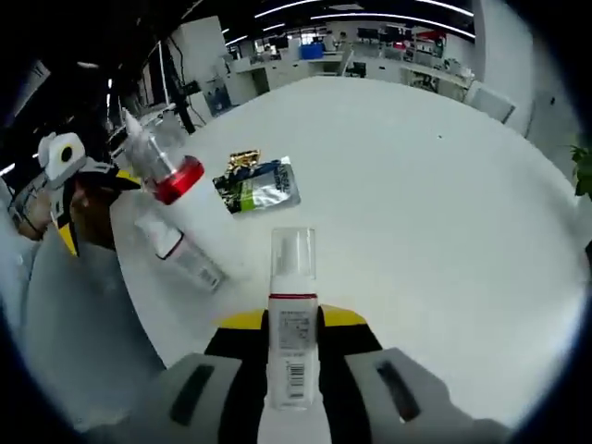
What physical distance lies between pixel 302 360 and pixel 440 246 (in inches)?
7.47

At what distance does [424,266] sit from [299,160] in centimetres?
24.6

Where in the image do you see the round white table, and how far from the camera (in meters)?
(444,184), 0.228 meters

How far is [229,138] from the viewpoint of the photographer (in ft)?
1.46

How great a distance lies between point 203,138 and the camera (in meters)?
0.50

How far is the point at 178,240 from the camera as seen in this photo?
5.24 inches

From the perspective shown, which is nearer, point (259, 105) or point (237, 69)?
point (259, 105)

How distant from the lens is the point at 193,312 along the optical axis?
0.18 metres

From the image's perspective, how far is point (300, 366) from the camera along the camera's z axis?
84mm

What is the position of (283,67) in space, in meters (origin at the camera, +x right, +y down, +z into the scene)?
(-0.148, -2.170, 2.093)

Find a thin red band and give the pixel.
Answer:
[293,296]

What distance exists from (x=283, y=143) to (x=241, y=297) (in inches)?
11.64

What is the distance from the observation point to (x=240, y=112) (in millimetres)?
588

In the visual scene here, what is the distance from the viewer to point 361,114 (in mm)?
416

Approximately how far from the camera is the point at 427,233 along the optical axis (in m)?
0.19

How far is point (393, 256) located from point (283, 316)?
13.9 centimetres

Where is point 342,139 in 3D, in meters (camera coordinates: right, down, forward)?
(0.093, -0.158, 0.341)

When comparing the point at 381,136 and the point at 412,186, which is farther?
the point at 381,136

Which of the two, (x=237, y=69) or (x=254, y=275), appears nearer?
(x=254, y=275)
